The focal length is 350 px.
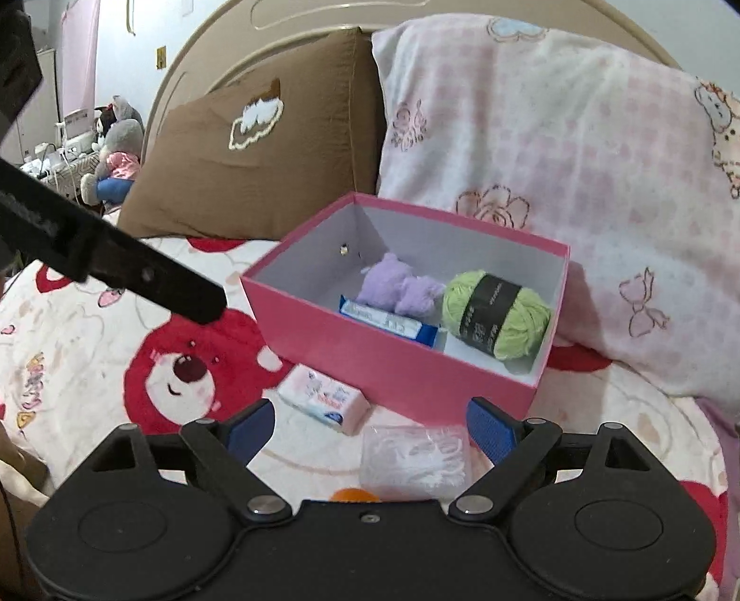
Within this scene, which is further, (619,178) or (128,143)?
(128,143)

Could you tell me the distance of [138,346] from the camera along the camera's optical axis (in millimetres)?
407

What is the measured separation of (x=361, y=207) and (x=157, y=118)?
909 mm

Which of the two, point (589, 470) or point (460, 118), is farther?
point (460, 118)

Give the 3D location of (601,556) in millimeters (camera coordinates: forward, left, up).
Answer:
(35, -37, -39)

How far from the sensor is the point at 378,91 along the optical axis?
0.49 m

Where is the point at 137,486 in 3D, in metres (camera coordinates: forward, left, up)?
(0.052, 0.047, -0.037)

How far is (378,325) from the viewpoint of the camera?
0.38 meters

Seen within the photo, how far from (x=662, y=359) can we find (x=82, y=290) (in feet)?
3.03

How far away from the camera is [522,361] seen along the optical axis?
0.35 metres

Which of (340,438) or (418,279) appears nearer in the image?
(340,438)

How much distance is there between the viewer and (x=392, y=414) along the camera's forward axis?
0.33 metres

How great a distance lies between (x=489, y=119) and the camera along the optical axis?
14.62 inches

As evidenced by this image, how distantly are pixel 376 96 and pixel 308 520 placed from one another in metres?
0.57

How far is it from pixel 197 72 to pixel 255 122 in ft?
1.34

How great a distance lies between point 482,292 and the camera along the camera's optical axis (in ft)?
1.12

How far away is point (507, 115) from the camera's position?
35.6 centimetres

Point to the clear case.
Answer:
(414, 461)
